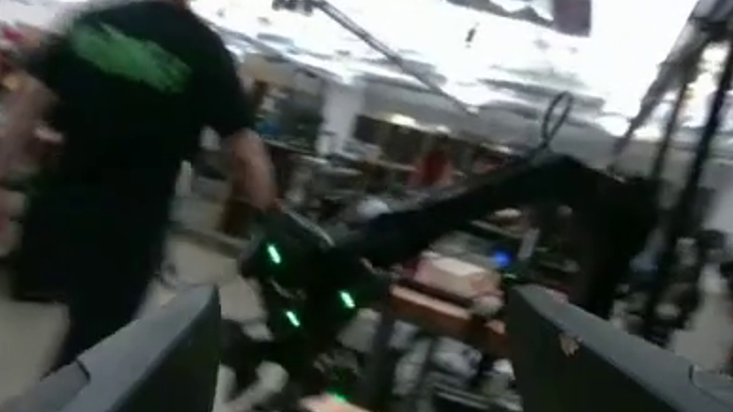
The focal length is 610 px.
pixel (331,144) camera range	5591 mm.
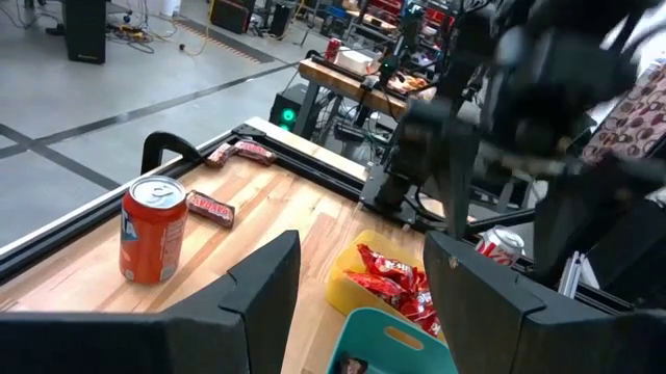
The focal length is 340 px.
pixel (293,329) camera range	424 mm.
